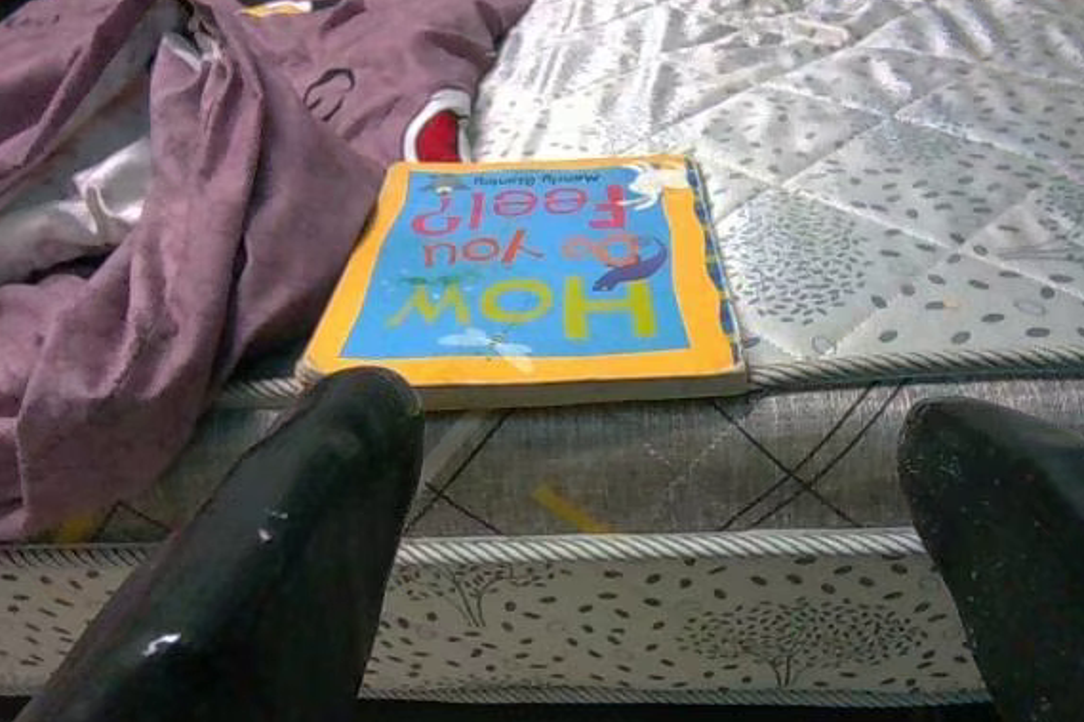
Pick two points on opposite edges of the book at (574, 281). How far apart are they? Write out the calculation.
True span ≈ 16.3 cm
Edge pixels: (335, 289), (722, 277)
Apparent span = √((722 − 335)² + (289 − 277)²) = 387 px
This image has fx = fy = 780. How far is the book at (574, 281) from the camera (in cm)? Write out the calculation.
Distance = focal length × true span ÷ apparent span = 780 × 16.3 ÷ 387 = 32.9 cm
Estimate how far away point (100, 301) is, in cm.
28.9
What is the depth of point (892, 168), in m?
0.393
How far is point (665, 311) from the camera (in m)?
0.310
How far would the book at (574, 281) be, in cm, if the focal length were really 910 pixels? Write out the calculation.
Distance = focal length × true span ÷ apparent span = 910 × 16.3 ÷ 387 = 38.3 cm
